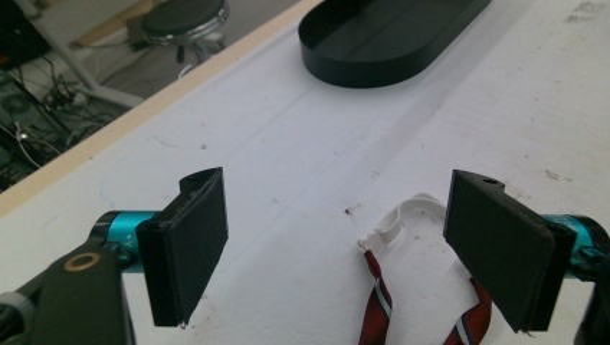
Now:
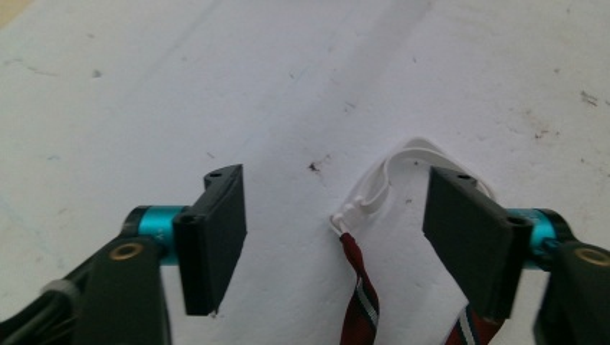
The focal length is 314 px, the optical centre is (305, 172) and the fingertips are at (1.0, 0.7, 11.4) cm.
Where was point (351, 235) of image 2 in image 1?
[372, 252]
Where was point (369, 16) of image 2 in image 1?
[391, 119]
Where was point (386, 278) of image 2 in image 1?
[397, 290]
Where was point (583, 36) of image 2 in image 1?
[544, 135]
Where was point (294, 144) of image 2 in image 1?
[334, 196]
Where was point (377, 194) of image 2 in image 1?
[393, 224]
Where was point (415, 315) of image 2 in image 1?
[420, 319]
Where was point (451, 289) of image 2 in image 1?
[450, 302]
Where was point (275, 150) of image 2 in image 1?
[321, 199]
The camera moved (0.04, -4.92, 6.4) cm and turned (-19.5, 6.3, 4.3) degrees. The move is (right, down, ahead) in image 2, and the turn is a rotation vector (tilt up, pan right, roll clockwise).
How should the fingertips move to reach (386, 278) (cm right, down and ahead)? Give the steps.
In image 1: (397, 290)
Lens distortion: small
Corrected for the turn = (397, 290) rotated by (19.5, -6.3, -4.3) degrees = (360, 171)
Parallax in y = 171 - 278 = -107 px
Pixels from centre = 171 - 172 = -1 px
Depth = (focal length · move down - pixels from centre · move ahead) / parallax = (314 · (-4.92) - (-1) · 6.4) / (-107) = (-1544.88 - (-6.4)) / (-107) = -1538.48 / (-107) = 14.4 cm
Right of the camera = (x - centre x) · depth / focal length = (386 - 305) · 14.4 / 314 = 3.7 cm
Down from the camera = (y - centre y) · depth / focal length = (278 - 172) · 14.4 / 314 = 4.9 cm
From the fingertips = (right, down, depth) - fingertips = (3.7, 4.9, 14.4) - (1.0, 0.7, 11.4) = (2.7, 4.2, 3.0) cm
Would closing now pinch that exact spot? no
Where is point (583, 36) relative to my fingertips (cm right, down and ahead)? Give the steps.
In image 1: (544, 135)
Lens distortion: small
Corrected for the turn = (544, 135) rotated by (19.5, -6.3, -4.3) degrees = (508, 7)
Parallax in x = 508 - 583 = -75 px
Pixels from centre = 508 - 305 = 203 px
Depth = (focal length · move right - pixels from centre · move ahead) / parallax = (314 · 0.04 - 203 · 6.4) / (-75) = (12.56 - 1299.2) / (-75) = -1286.64 / (-75) = 17.2 cm
Right of the camera ≈ 15.4 cm
Down from the camera ≈ -7.5 cm
From the fingertips = (right, down, depth) - fingertips = (15.4, -7.5, 17.2) - (1.0, 0.7, 11.4) = (14.4, -8.2, 5.8) cm
Would closing now pinch that exact spot? no
